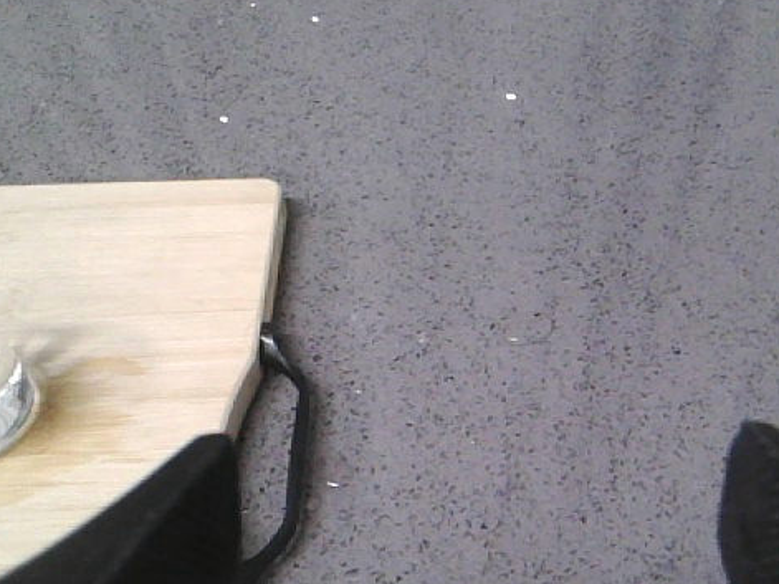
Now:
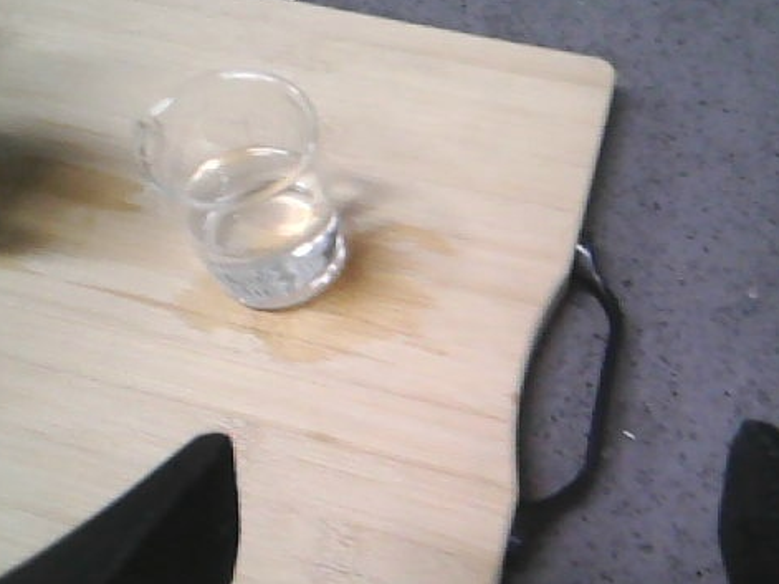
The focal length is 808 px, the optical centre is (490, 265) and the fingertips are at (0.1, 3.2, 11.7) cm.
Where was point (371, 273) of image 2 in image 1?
[67, 409]
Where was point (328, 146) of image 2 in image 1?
[14, 307]
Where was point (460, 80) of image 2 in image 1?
[139, 222]
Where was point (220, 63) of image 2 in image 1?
out of view
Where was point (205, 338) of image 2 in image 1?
out of view
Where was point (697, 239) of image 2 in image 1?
[372, 306]
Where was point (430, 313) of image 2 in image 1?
[128, 429]
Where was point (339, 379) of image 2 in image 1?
[43, 510]
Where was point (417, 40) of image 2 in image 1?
[95, 196]
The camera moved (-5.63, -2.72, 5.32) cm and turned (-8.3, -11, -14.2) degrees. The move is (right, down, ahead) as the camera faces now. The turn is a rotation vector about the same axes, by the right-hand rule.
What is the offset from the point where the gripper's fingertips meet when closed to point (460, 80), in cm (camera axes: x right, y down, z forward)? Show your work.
Same point in image 1: (139, 222)
Lens distortion: small
Corrected for the turn = (139, 222) rotated by (8.3, 11, 14.2) degrees = (338, 46)
Disparity in x = 338 − 460 = -122 px
Pixels from centre = 338 − 490 = -152 px
Depth = (focal length × move right − pixels from centre × move ahead) ÷ disparity = (808 × (-5.63) − (-152) × 5.32) ÷ (-122) = (-4549.04 − (-808.64)) ÷ (-122) = -3740.4 ÷ (-122) = 30.7 cm
Right of the camera = (x − centre x) × depth ÷ focal length = (460 − 490) × 30.7 ÷ 808 = -1.1 cm
Down from the camera = (y − centre y) × depth ÷ focal length = (80 − 265) × 30.7 ÷ 808 = -7.0 cm
From the fingertips = (right, down, depth) − fingertips = (-1.1, -7.0, 30.7) − (0.1, 3.2, 11.7) = (-1.2, -10.2, 19.0) cm
Between the fingers? no
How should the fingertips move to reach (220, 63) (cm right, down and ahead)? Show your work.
Same point in image 1: out of view, so can't triangulate
Depth by eye ≈ 32.0 cm
Right of the camera = (x − centre x) × depth ÷ focal length = (220 − 490) × 32.0 ÷ 808 = -10.7 cm
Down from the camera = (y − centre y) × depth ÷ focal length = (63 − 265) × 32.0 ÷ 808 = -8.0 cm
From the fingertips = (right, down, depth) − fingertips = (-10.7, -8.0, 32.0) − (0.1, 3.2, 11.7) = (-10.8, -11.2, 20.3) cm
Between the fingers? no
